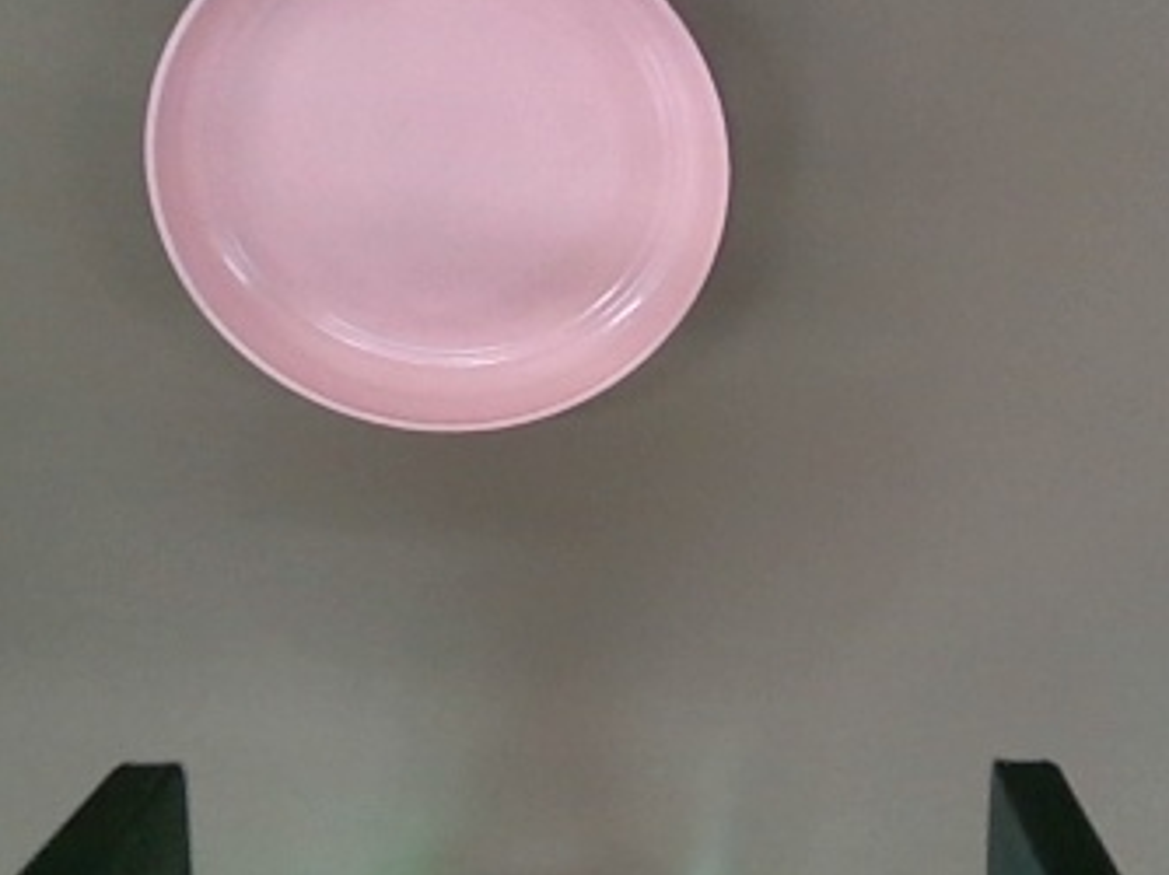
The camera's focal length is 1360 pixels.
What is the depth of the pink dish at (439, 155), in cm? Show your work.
Actual size ≈ 19.6 cm
Edges: (148, 159), (726, 159)
Size in the image = 726 - 148 = 578 px
Distance = focal length · actual size / size in the image = 1360 · 19.6 / 578 = 46.1 cm
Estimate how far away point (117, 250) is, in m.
0.490
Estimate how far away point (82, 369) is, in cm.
50.8
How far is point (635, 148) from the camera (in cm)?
48.5
